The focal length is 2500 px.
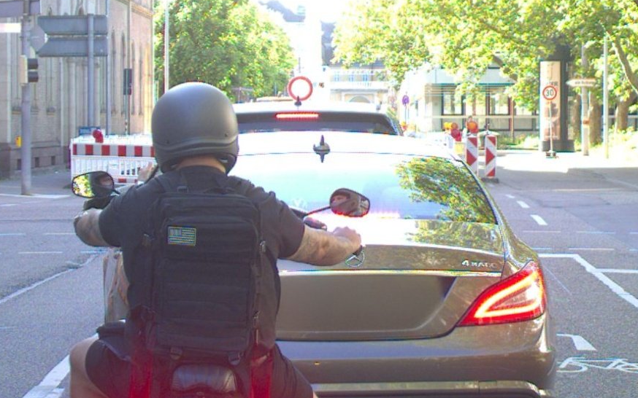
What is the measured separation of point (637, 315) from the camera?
62.5 feet

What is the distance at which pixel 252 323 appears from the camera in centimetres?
714

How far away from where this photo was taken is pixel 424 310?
9.78 meters

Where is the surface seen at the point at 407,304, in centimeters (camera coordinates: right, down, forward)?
(34, 41, 971)

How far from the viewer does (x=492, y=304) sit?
9.76m

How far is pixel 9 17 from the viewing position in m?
60.0

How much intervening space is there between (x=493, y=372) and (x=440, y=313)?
1.01 ft

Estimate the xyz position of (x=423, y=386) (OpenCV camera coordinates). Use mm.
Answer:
(403, 718, 9622)

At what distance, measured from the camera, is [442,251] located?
32.1ft

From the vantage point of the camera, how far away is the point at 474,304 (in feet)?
32.1

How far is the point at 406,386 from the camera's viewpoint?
9.63m

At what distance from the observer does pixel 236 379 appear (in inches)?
279

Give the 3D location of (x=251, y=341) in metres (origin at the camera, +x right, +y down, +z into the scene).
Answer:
(-0.19, 0.40, 7.15)
